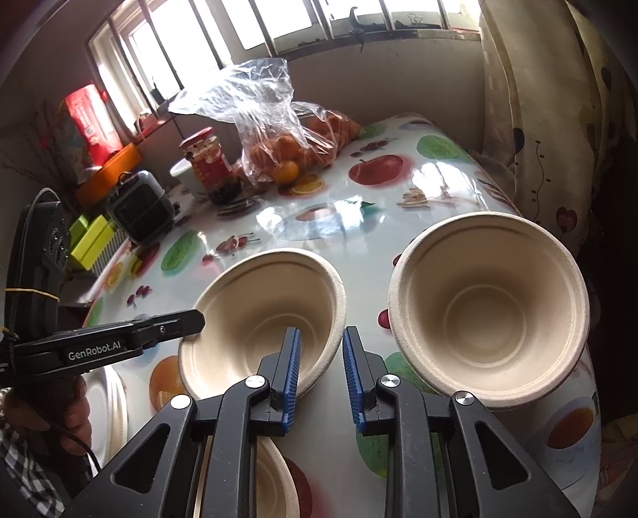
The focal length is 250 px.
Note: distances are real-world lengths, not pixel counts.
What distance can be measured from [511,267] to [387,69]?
0.52m

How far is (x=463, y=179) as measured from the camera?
0.25 meters

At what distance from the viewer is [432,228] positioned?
0.15 metres

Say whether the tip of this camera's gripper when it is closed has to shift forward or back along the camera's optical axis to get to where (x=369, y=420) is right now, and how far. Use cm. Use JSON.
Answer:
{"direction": "back", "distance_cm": 6.4}

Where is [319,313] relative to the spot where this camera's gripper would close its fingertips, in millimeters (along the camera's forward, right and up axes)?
(45, 0, 6)

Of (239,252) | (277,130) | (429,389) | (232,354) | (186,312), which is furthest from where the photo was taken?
(277,130)

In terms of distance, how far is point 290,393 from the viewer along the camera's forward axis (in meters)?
0.08

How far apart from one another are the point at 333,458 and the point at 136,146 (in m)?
0.93

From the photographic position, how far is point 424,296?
15.3cm

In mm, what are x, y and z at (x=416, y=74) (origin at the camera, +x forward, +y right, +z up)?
(388, 222, 443)

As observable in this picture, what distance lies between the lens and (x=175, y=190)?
1.943 ft

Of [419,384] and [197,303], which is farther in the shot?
[197,303]

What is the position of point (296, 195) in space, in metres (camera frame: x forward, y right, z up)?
(0.346, -0.032, 0.111)

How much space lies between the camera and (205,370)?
15.4 cm

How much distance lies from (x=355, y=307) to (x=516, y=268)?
133 mm

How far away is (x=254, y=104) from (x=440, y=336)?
1.441 feet

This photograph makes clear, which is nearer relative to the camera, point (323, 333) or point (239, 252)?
point (323, 333)

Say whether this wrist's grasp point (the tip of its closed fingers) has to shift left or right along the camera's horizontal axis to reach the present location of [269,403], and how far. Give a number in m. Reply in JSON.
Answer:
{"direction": "left", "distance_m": 0.017}

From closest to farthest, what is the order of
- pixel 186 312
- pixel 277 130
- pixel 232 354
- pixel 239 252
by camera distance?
1. pixel 186 312
2. pixel 232 354
3. pixel 239 252
4. pixel 277 130

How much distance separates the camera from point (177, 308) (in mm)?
265

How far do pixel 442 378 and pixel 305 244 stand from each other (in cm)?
20.0

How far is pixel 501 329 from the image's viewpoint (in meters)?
0.14

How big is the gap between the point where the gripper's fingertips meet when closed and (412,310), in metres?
0.06

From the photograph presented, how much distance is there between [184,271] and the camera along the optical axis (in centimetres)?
31.1

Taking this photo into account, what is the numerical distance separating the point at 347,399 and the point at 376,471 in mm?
57

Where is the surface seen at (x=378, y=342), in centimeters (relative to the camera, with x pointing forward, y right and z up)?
(17.2, 4.4, -5.3)

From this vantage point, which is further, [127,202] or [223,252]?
[127,202]
